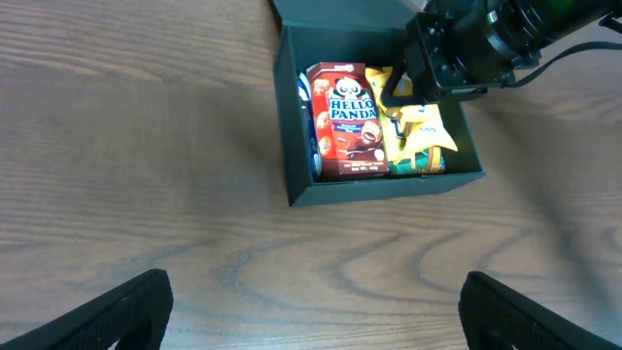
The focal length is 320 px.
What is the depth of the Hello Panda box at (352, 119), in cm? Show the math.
True span ≈ 7.4 cm
Opposite edges: (315, 125), (378, 115)
Span in pixels = √((378 − 315)² + (125 − 115)²) = 64 px
Depth = focal length × true span ÷ span in pixels = 320 × 7.4 ÷ 64 = 37.0 cm
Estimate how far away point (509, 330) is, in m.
0.072
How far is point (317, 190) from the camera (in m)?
0.295
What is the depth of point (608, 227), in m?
0.469
